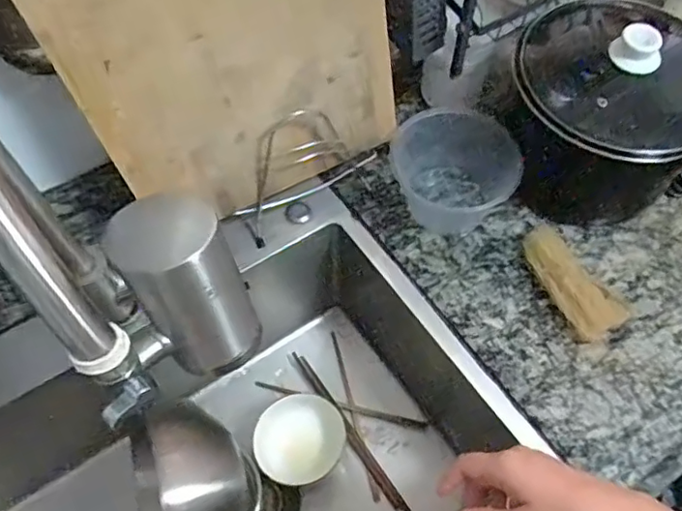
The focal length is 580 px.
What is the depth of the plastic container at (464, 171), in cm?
66.0
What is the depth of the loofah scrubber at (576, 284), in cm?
62.9
